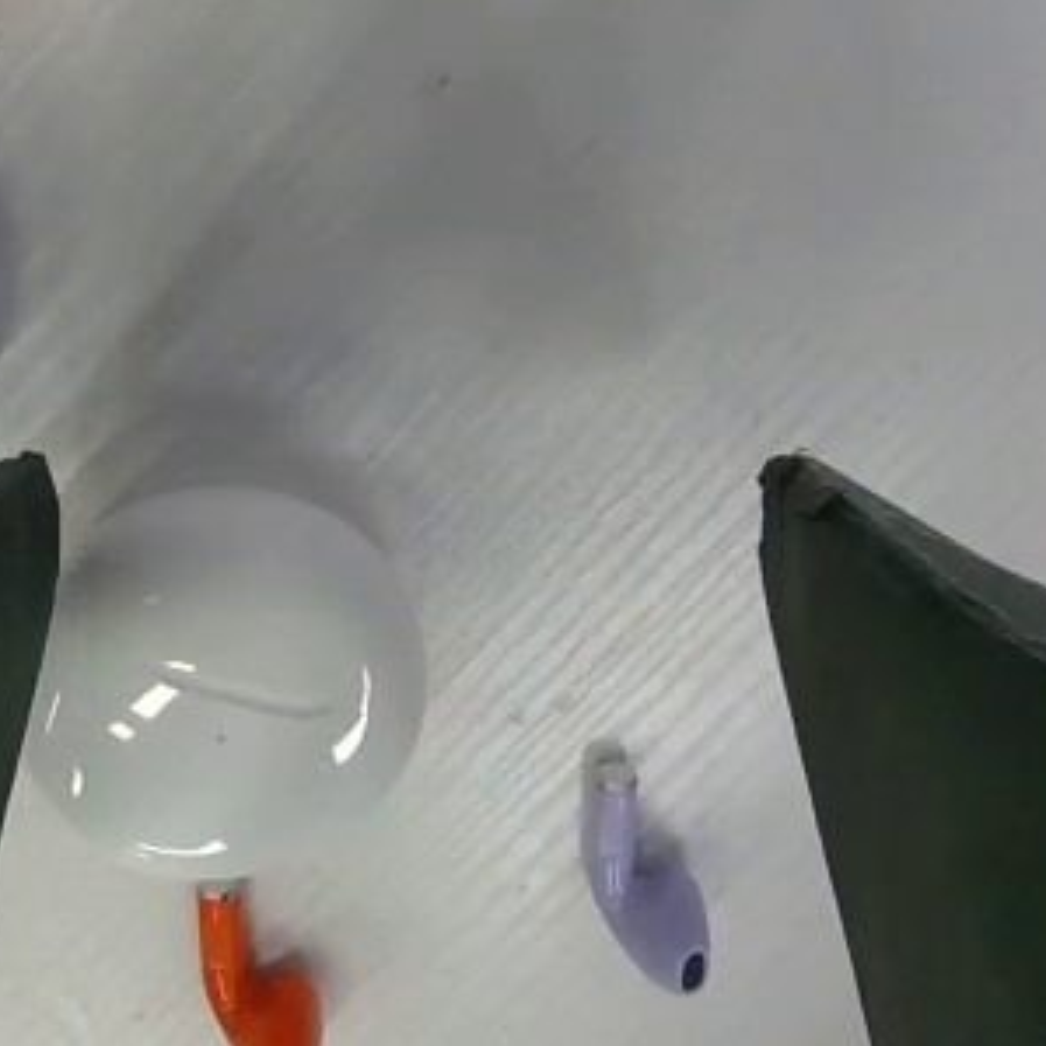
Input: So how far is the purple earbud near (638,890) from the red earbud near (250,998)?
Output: 5.5 cm
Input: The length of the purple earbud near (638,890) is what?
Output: 3.3 cm
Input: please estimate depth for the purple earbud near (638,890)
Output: 18.8 cm
